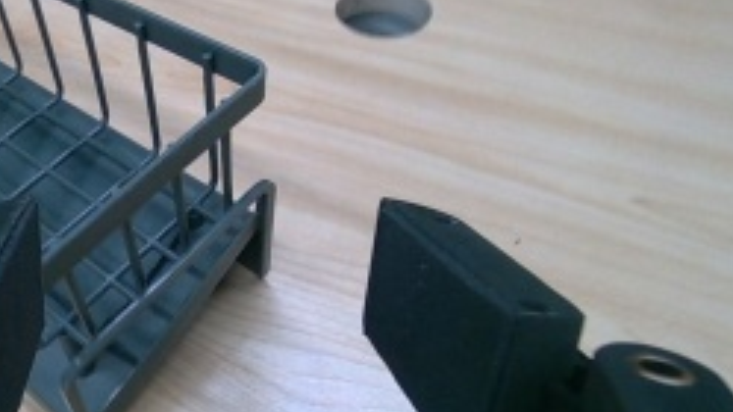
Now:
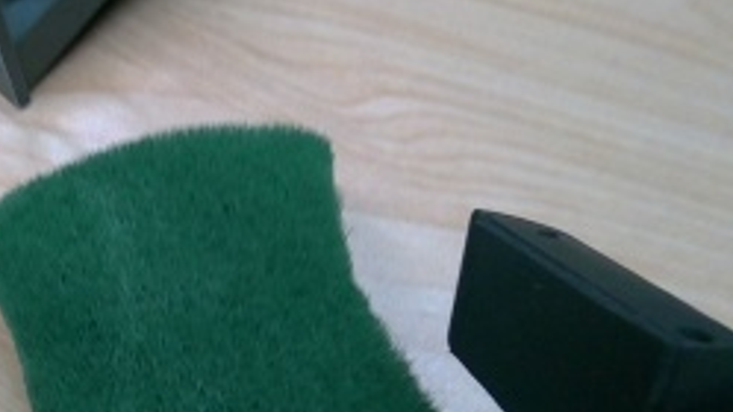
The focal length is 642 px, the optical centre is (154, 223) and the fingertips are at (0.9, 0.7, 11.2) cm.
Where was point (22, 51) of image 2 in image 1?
out of view
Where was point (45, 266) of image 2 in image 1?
out of view
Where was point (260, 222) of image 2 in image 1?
out of view
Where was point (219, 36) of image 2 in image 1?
[251, 376]
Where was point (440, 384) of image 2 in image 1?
out of view
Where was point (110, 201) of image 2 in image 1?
out of view
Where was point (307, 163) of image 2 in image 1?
out of view
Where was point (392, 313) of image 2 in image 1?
out of view
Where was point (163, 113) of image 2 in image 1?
out of view
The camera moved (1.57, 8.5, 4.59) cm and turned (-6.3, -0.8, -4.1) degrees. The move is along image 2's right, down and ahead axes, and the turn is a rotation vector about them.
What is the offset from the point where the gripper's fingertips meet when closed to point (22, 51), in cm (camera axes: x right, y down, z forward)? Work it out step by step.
In image 1: out of view, so can't triangulate
Depth: about 16.5 cm
Right of the camera = (x - centre x) * depth / focal length = (22 - 154) * 16.5 / 642 = -3.4 cm
Down from the camera = (y - centre y) * depth / focal length = (51 - 223) * 16.5 / 642 = -4.4 cm
Offset = (right, down, depth) - fingertips = (-3.4, -4.4, 16.5) - (0.9, 0.7, 11.2) = (-4.3, -5.1, 5.3) cm
Is that point where the fingertips would close? no
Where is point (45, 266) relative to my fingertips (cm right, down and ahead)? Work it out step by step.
In image 1: out of view, so can't triangulate
Depth: about 11.8 cm
Right of the camera = (x - centre x) * depth / focal length = (45 - 154) * 11.8 / 642 = -2.0 cm
Down from the camera = (y - centre y) * depth / focal length = (266 - 223) * 11.8 / 642 = 0.8 cm
Offset = (right, down, depth) - fingertips = (-2.0, 0.8, 11.8) - (0.9, 0.7, 11.2) = (-2.9, 0.1, 0.6) cm
Is that point where the fingertips would close? maybe
